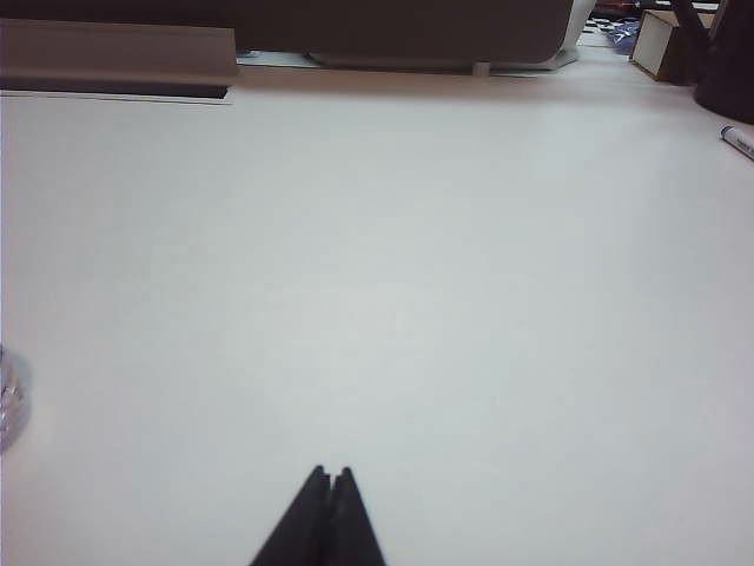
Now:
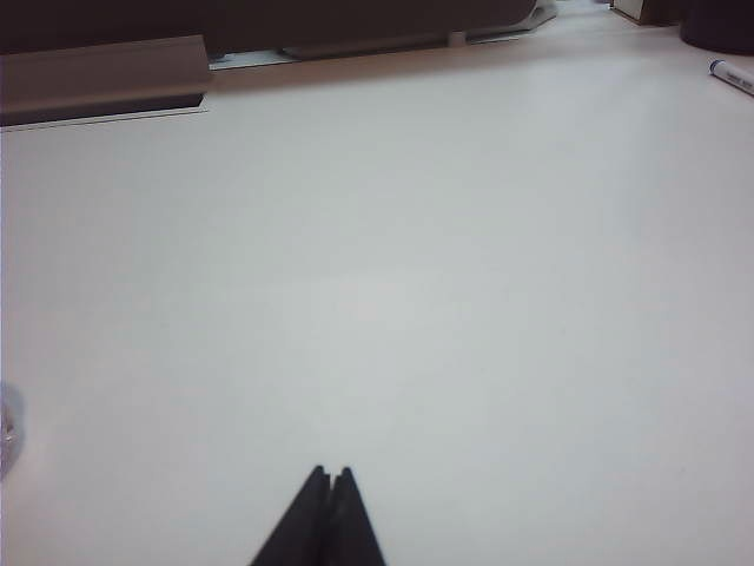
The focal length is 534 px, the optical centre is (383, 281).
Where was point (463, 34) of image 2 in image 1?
[489, 65]
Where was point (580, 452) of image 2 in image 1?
[582, 491]
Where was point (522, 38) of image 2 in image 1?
[542, 77]
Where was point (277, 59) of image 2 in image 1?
[303, 63]
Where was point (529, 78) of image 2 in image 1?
[547, 117]
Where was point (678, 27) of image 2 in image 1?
[693, 88]
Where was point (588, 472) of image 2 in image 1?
[589, 511]
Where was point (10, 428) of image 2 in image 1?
[15, 400]
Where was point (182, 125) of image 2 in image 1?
[203, 115]
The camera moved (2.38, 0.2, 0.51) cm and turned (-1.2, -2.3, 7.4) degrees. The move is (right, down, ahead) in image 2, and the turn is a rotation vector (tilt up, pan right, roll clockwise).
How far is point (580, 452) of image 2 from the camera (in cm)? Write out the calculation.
In image 1: (582, 491)
Lens distortion: small
Without the rotation = (582, 491) rotated by (1.2, 2.3, -7.4) degrees = (630, 453)
Parallax in x = 630 − 580 = 50 px
Pixels from centre = 630 − 383 = 247 px
Depth = (focal length × move right − pixels from centre × move ahead) / parallax = (534 × 2.38 − 247 × 0.51) / 50 = (1270.92 − 125.97) / 50 = 1144.95 / 50 = 22.9 cm
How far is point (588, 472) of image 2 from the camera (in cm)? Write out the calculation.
In image 1: (589, 511)
Lens distortion: small
Without the rotation = (589, 511) rotated by (1.2, 2.3, -7.4) degrees = (640, 472)
Parallax in x = 640 − 588 = 52 px
Pixels from centre = 640 − 383 = 257 px
Depth = (focal length × move right − pixels from centre × move ahead) / parallax = (534 × 2.38 − 257 × 0.51) / 52 = (1270.92 − 131.07) / 52 = 1139.85 / 52 = 21.9 cm
